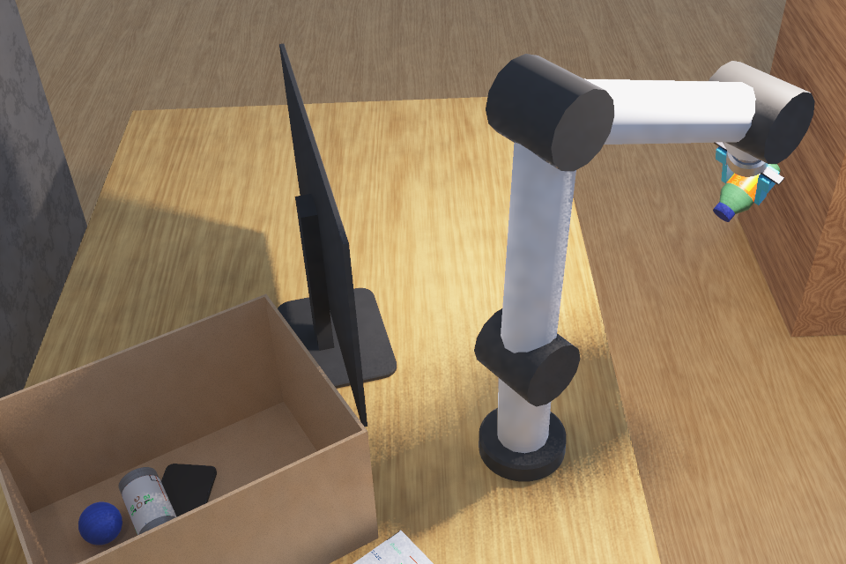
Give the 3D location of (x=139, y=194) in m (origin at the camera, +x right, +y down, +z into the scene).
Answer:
(-0.568, -0.176, 1.960)

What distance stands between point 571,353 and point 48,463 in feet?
2.380

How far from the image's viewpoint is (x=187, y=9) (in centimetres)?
409.9

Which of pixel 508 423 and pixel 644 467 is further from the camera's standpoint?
pixel 644 467

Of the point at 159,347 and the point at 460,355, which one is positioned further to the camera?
the point at 460,355

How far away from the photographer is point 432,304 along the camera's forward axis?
1683mm

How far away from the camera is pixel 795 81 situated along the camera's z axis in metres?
2.411

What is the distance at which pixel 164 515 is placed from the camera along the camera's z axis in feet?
4.224

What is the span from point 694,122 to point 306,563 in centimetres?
73.5

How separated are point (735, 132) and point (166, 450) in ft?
2.979

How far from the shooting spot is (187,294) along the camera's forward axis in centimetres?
172.2

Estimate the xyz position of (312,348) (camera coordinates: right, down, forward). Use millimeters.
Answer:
(-180, 109, 1595)

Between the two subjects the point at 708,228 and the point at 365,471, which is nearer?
the point at 365,471

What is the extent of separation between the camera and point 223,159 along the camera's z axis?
6.712ft

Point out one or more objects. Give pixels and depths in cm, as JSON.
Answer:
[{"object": "ball", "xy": [100, 523], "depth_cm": 129.5}]

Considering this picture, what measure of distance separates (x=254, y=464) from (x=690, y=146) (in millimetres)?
2209

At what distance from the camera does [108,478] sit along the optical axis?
4.638 feet

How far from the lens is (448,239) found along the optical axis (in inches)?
71.61
